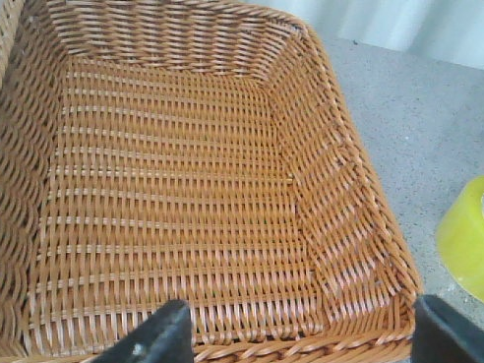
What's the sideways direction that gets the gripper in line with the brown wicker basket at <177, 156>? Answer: Left.
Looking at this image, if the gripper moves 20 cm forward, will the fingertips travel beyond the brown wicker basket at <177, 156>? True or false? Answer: False.
